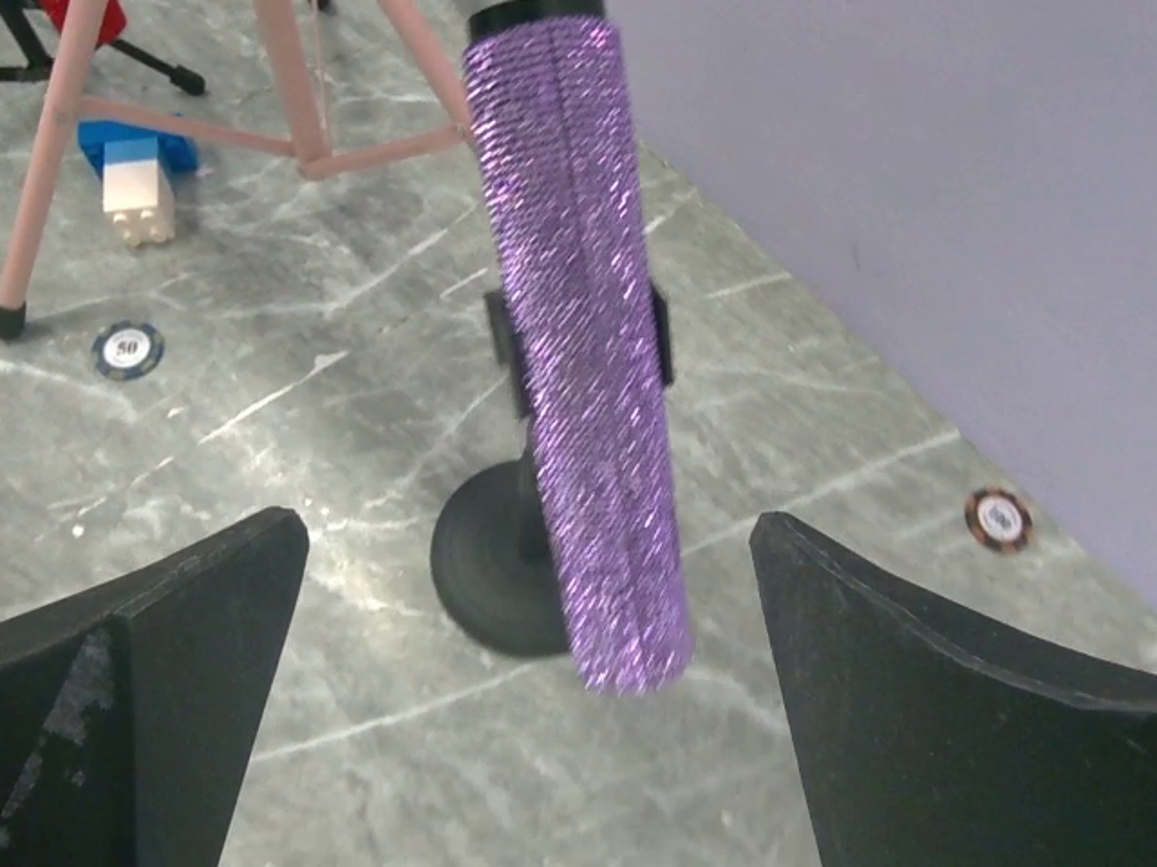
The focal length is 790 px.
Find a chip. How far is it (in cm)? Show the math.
Pixel: (131, 344)
Opposite edges: (93, 351), (163, 351)
Apparent size = 163 - 93 = 70 px
Physical size ~ 4.1 cm
Distance = focal length * physical size / apparent size = 790 * 4.1 / 70 = 46.3 cm
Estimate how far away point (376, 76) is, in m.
0.586
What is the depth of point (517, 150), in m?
0.191
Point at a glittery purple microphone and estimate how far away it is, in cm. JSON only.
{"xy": [552, 127], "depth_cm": 18.7}
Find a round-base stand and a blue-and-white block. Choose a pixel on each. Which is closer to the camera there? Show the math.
Round-base stand: at (492, 569), depth ~ 41.4 cm
Blue-and-white block: at (136, 188), depth ~ 48.2 cm
Depths: 41.4 < 48.2
Closer to the camera: round-base stand
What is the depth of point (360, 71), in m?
0.587
